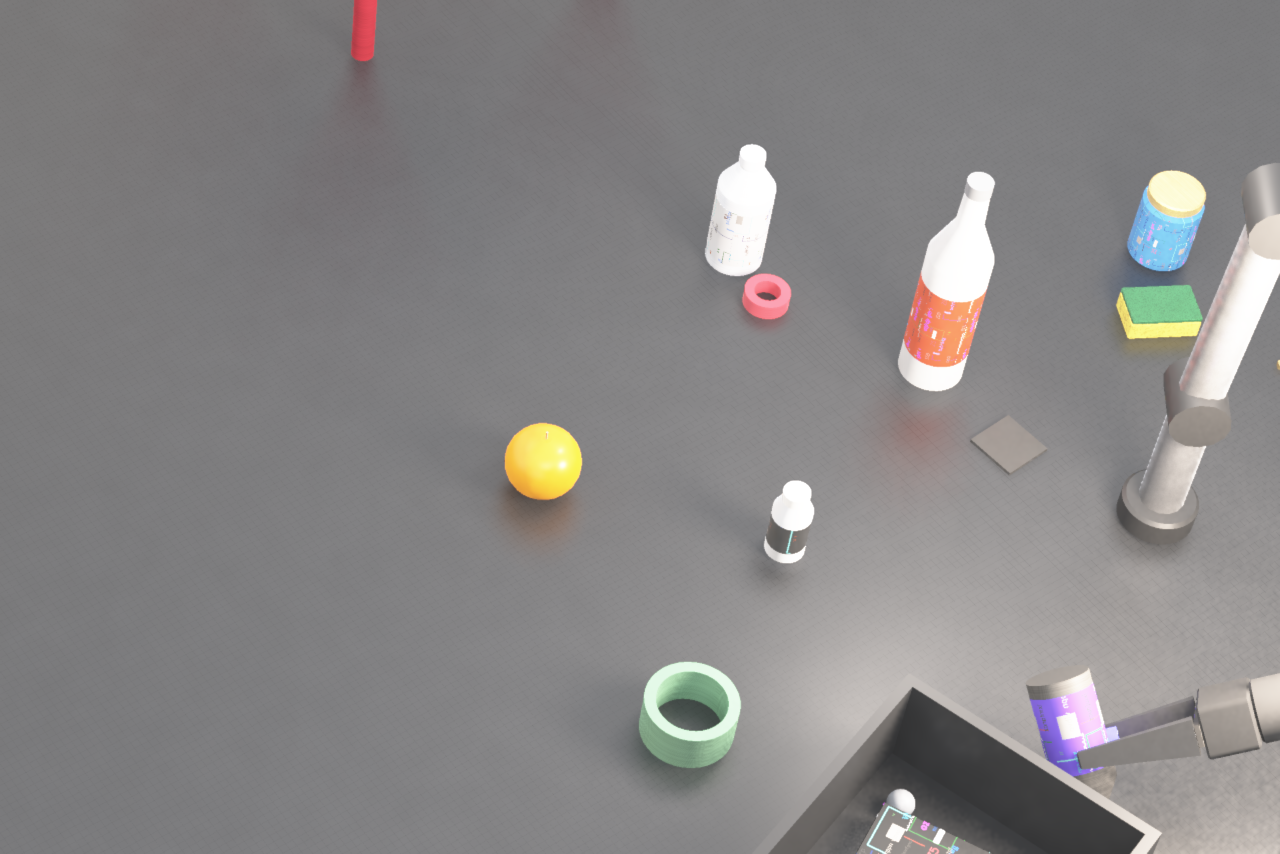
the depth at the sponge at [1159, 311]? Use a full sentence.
Along the camera's viewing axis, the sponge at [1159, 311] is 366 cm out.
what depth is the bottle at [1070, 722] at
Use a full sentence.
From where the picture was taken, the bottle at [1070, 722] is about 312 cm away.
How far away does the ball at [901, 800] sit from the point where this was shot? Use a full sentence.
The depth of the ball at [901, 800] is 315 cm.
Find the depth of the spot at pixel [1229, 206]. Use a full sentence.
The spot at pixel [1229, 206] lies at roughly 384 cm from the camera.
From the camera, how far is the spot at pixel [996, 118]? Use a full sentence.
In this image, the depth of the spot at pixel [996, 118] is roughly 390 cm.
